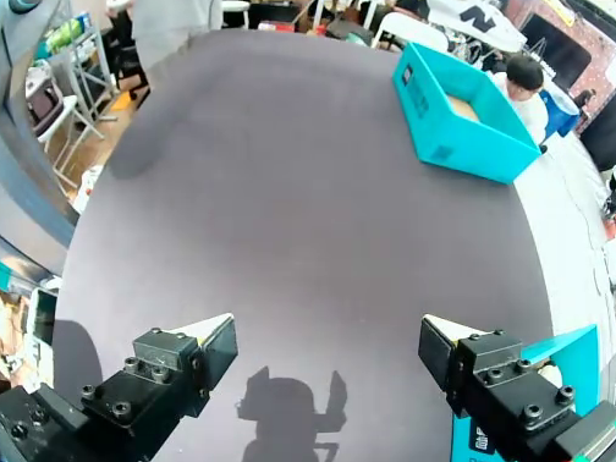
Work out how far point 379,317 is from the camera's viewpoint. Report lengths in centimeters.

About 33.8 cm

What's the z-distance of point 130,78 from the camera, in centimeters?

About 135.5 cm

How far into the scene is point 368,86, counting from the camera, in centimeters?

About 60.1 cm

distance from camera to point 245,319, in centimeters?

About 31.4 cm

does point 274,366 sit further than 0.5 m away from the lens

No

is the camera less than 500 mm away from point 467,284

Yes

